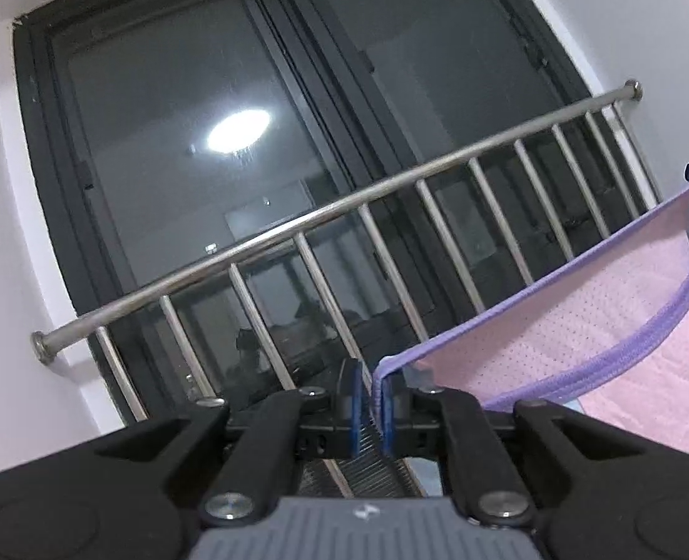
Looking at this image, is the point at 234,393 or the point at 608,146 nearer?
the point at 234,393

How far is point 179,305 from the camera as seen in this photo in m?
0.839

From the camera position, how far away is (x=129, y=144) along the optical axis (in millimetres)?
921

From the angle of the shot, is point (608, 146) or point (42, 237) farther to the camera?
point (608, 146)

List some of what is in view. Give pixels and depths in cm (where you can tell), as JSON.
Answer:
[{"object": "steel guard rail", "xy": [345, 204], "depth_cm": 84.8}, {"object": "pink mesh garment", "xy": [589, 323]}]

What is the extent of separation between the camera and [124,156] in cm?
91.7

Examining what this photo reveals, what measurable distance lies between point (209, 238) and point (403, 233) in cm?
40.9

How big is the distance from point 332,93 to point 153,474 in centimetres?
104.7

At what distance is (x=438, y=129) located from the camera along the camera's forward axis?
42.17 inches

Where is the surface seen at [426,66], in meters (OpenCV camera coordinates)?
(0.205, -0.543, 1.093)

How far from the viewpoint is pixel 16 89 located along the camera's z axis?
0.828 meters

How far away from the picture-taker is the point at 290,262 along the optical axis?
0.894 m

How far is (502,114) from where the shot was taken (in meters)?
1.126

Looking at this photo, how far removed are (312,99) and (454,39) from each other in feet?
1.516

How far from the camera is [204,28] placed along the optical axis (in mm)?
986

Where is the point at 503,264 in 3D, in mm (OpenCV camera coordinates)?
(357, -32, 1014)

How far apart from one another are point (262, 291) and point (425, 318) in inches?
13.45

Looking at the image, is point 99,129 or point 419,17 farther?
point 419,17
